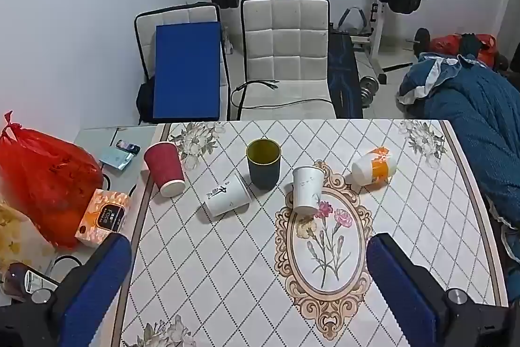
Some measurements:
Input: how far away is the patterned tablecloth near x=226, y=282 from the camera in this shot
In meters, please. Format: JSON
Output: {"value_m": 0.51}
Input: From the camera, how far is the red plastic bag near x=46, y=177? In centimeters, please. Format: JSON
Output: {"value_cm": 52}
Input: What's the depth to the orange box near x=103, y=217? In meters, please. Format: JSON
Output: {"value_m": 0.56}
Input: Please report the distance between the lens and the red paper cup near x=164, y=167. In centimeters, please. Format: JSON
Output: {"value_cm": 62}
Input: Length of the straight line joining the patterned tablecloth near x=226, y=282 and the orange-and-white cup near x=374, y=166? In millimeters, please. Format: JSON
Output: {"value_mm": 391}
